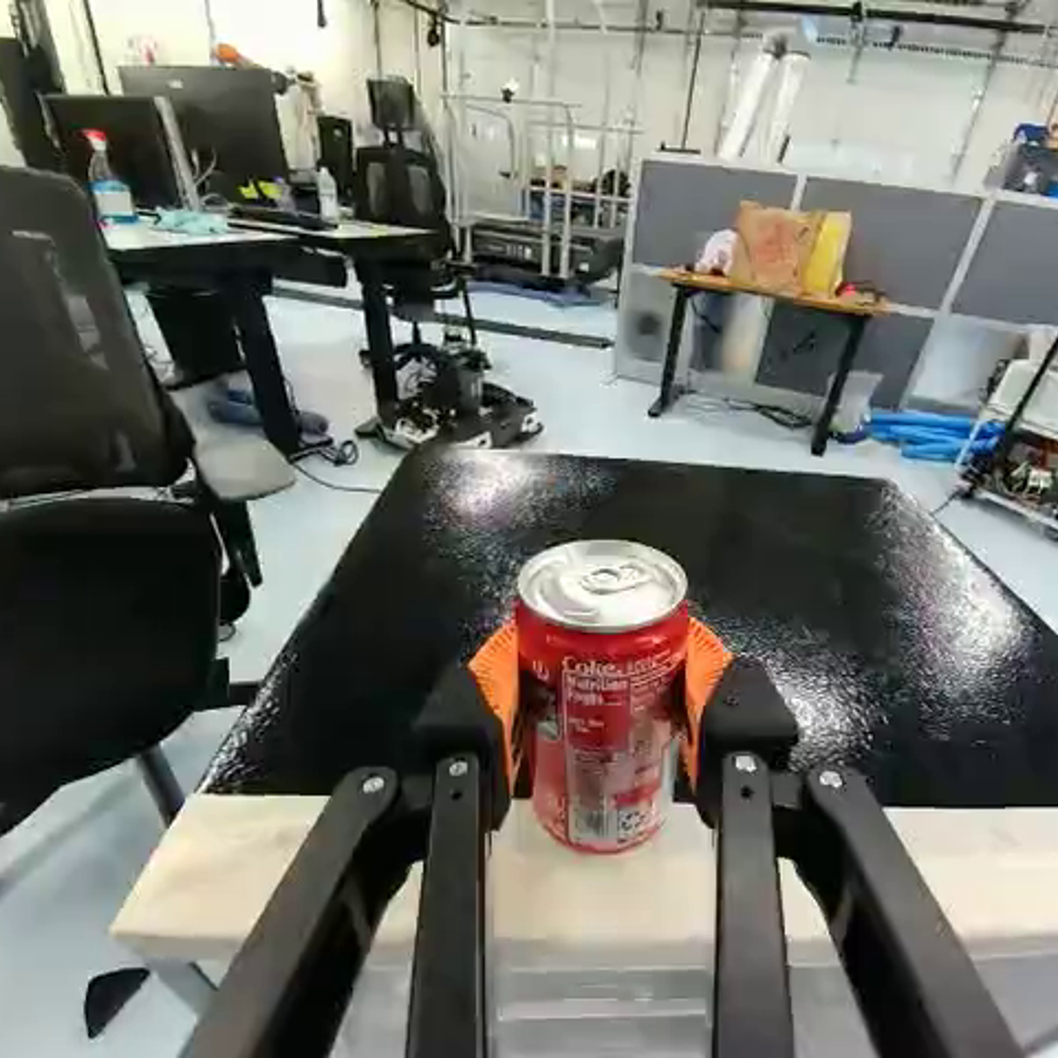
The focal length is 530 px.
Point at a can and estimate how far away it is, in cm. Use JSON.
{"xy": [600, 717], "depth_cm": 15.8}
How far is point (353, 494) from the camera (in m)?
1.917
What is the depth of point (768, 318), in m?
3.025
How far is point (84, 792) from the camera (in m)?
0.954
